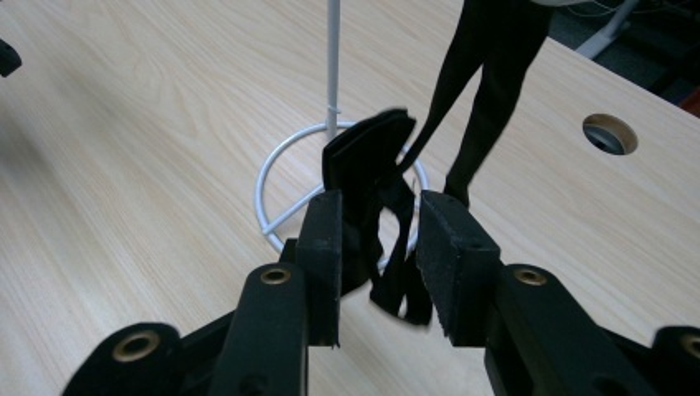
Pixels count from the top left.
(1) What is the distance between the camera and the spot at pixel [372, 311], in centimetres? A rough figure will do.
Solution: 24 centimetres
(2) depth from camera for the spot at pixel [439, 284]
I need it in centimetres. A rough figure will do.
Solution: 9 centimetres
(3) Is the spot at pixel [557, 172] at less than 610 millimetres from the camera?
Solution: Yes
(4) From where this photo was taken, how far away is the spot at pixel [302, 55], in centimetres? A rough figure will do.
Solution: 36 centimetres
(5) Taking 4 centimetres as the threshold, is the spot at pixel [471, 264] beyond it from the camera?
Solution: Yes
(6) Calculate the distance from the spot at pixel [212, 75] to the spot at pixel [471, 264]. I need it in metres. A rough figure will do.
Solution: 0.34 metres
